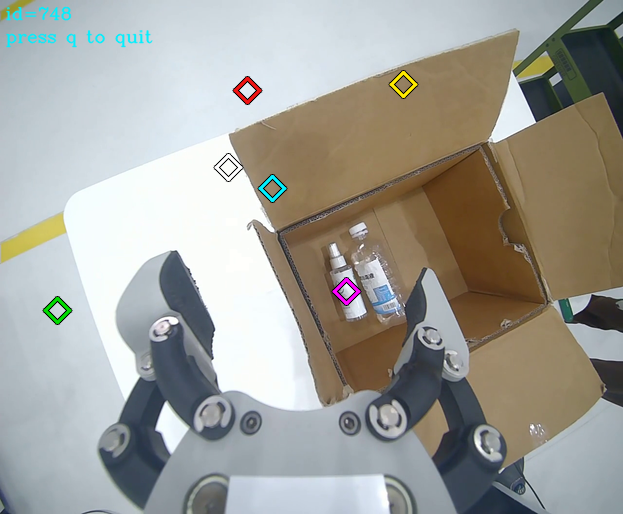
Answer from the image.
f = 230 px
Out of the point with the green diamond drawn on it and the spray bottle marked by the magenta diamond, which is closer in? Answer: the spray bottle marked by the magenta diamond
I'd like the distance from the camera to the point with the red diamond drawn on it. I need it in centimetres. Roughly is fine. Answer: 106 cm
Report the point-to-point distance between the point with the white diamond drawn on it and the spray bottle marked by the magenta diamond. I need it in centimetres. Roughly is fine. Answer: 32 cm
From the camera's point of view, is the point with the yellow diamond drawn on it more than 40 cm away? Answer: no
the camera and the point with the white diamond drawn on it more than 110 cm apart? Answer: no
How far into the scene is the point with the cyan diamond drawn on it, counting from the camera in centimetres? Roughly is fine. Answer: 23 cm
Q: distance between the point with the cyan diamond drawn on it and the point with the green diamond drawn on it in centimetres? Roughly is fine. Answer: 136 cm
